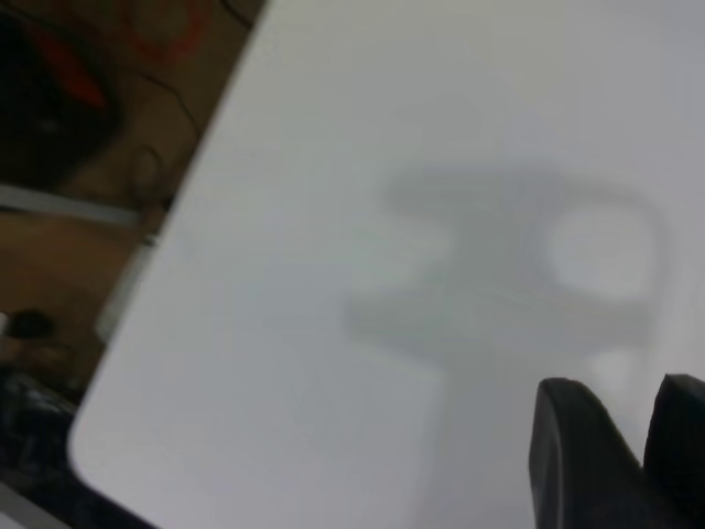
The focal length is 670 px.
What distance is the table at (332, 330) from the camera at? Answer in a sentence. The depth is 40.1 centimeters.
